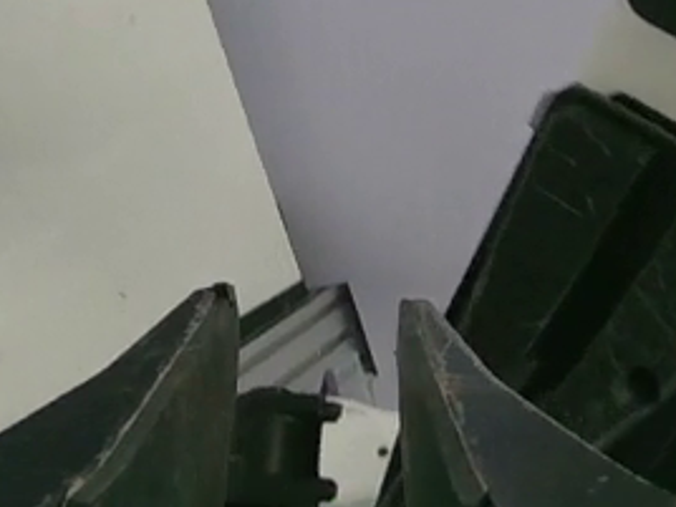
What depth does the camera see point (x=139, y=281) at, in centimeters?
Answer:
71.2 cm
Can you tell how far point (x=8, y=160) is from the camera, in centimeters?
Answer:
63.4 cm
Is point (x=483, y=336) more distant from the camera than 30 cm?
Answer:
no
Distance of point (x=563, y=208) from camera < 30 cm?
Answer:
yes
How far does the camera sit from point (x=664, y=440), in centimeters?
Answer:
22.1 cm
